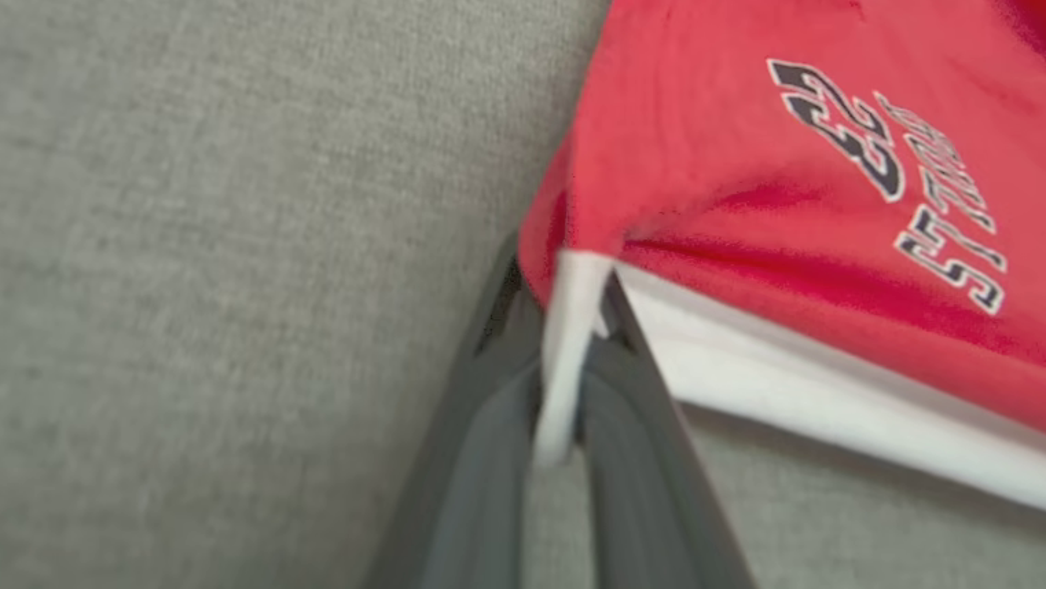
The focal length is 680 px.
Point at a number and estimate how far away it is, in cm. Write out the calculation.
Position in the image: (891, 185)
Endpoints: (777, 60), (905, 177)
Apparent size = √((905 − 777)² + (177 − 60)²) = 173 px
Physical size ≈ 4.5 cm
Distance from the camera = focal length × physical size / apparent size = 680 × 4.5 / 173 = 17.7 cm
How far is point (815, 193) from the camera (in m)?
0.150
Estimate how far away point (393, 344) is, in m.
0.099
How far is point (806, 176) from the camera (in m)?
0.147
